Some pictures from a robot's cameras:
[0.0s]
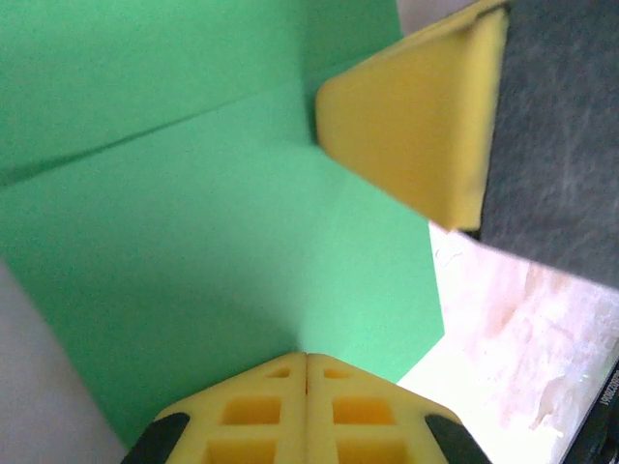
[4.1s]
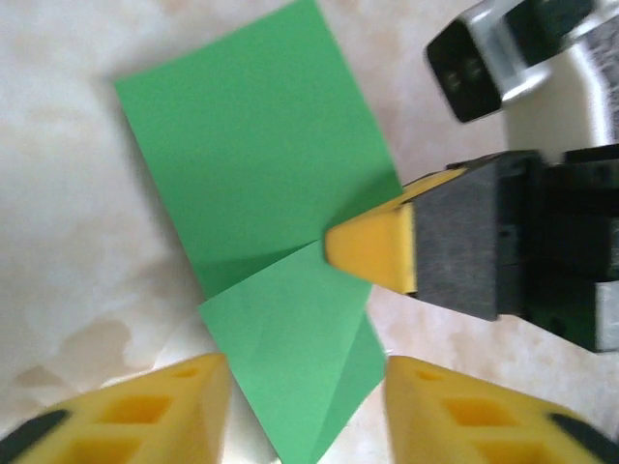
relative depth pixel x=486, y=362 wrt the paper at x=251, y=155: 13.8 cm
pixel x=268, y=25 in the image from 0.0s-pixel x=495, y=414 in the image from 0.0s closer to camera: pixel x=268, y=25 in the image from 0.0s
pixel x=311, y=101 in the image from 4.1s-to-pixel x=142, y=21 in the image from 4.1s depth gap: 3.7 cm
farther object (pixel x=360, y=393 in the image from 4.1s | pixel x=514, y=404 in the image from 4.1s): pixel x=360, y=393 in the image from 4.1s
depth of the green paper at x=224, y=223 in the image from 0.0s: 7.6 cm
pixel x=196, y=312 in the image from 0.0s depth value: 7.5 cm
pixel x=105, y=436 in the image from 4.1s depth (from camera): 5.9 cm
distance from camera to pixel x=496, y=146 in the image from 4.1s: 41.5 cm
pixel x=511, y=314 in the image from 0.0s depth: 17.1 cm
